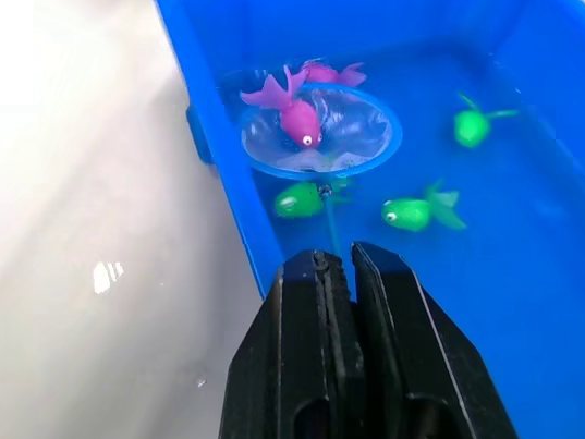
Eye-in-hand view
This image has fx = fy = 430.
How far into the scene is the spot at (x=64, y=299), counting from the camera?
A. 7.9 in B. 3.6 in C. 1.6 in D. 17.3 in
A
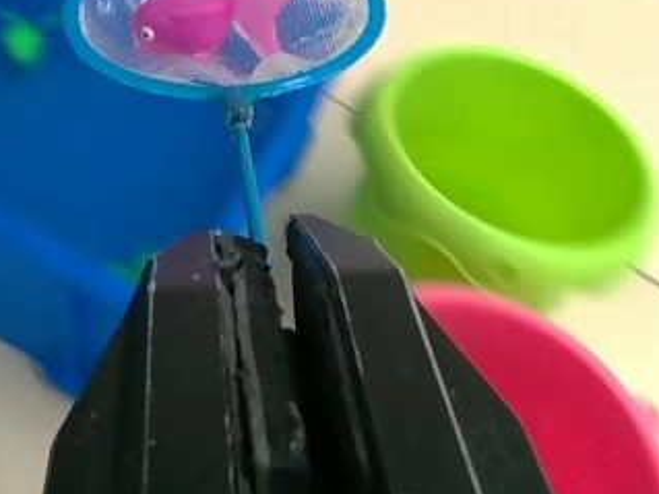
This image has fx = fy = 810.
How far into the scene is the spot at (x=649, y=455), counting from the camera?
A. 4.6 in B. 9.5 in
B
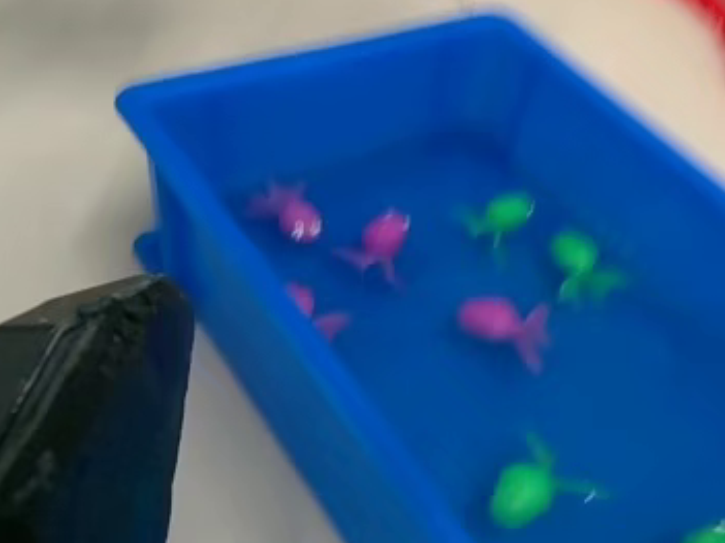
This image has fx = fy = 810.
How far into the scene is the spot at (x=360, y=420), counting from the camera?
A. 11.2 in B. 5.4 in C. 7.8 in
C
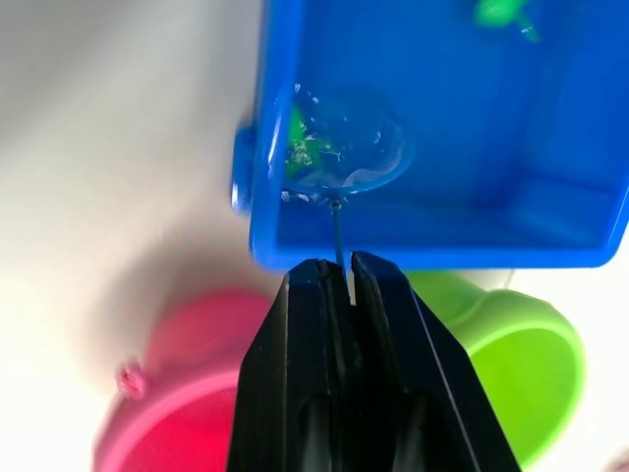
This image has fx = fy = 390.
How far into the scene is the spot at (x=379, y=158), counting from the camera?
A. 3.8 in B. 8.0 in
B
